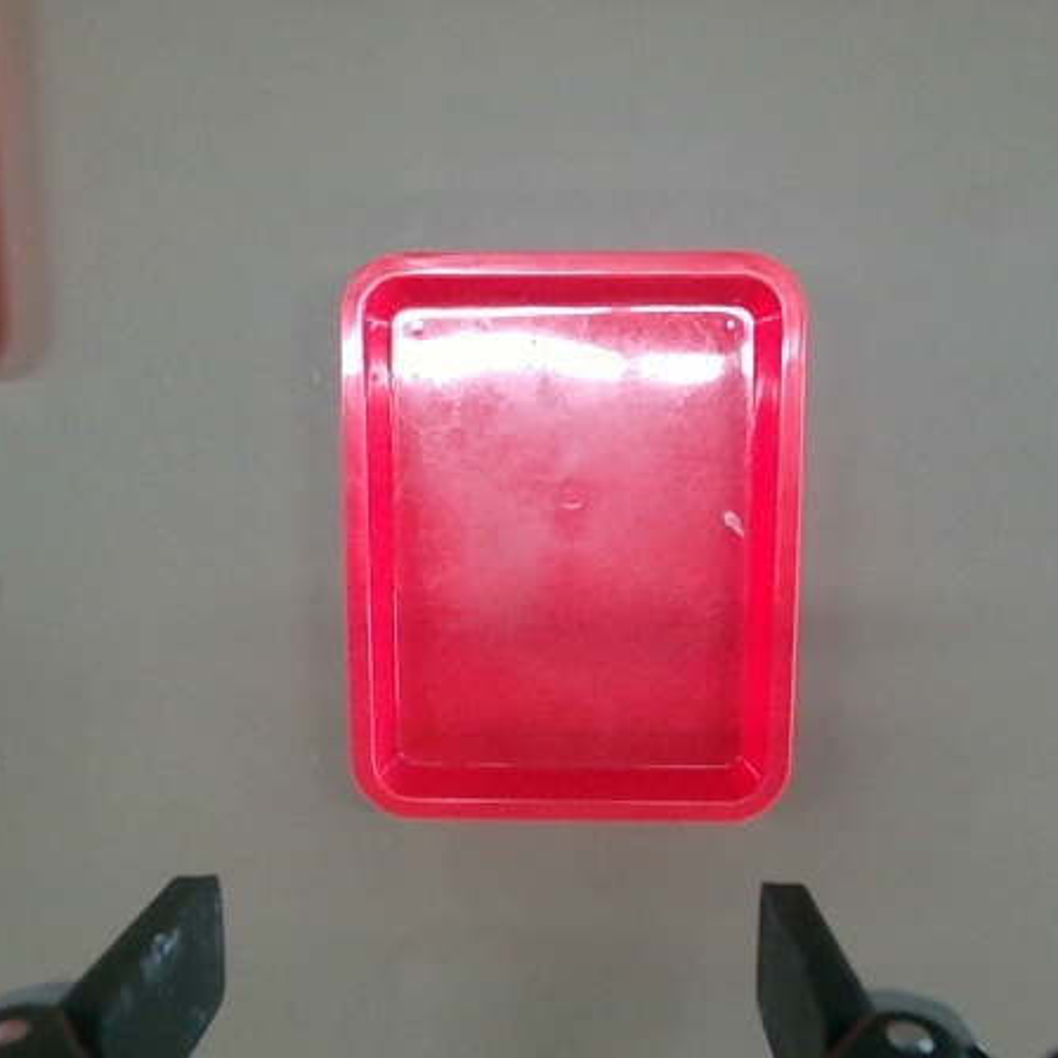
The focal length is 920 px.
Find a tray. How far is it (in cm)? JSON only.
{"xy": [579, 423], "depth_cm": 55.4}
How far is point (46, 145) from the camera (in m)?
0.543
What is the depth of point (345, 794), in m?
0.590
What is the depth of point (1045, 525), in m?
0.556
